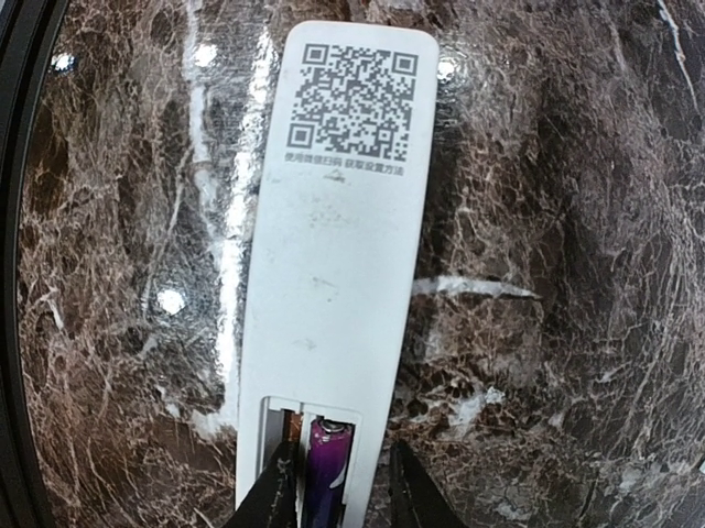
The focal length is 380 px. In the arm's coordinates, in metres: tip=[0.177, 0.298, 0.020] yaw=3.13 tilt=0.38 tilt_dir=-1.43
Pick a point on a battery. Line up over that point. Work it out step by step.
Battery: at (327, 468)
Where the gripper would land: (343, 456)
Gap right in the image ≈ -0.003 m
Gap up in the image ≈ 0.004 m
Image right, in the arm's axes = (cos(yaw), sin(yaw)) = (cos(3.13), sin(3.13)) = (-1.000, 0.012)
Image up, in the arm's axes = (-sin(yaw), cos(yaw)) = (-0.012, -1.000)
Move = gap right * image right + gap up * image up = -0.003 * (-1.000, 0.012) + 0.004 * (-0.012, -1.000) = (0.003, -0.004) m
New position = tip + move = (0.177, 0.298) + (0.003, -0.004) = (0.180, 0.294) m
Distance to move = sqrt(0.003^2 + (-0.004)^2) = 0.005 m
Lined up to begin with (within 0.02 m)? 0.005 < 0.02, so yes
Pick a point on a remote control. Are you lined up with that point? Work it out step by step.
Remote control: at (343, 276)
Where the gripper would land: (343, 456)
Gap right in the image ≈ 0.001 m
Gap up in the image ≈ 0.050 m
Image right, in the arm's axes = (cos(yaw), sin(yaw)) = (cos(3.13), sin(3.13)) = (-1.000, 0.012)
Image up, in the arm's axes = (-sin(yaw), cos(yaw)) = (-0.012, -1.000)
Move = gap right * image right + gap up * image up = 0.001 * (-1.000, 0.012) + 0.050 * (-0.012, -1.000) = (-0.002, -0.050) m
New position = tip + move = (0.177, 0.298) + (-0.002, -0.050) = (0.175, 0.248) m
Distance to move = sqrt((-0.002)^2 + (-0.050)^2) = 0.050 m
Lined up (within 0.02 m)? 0.050 >= 0.02, so no
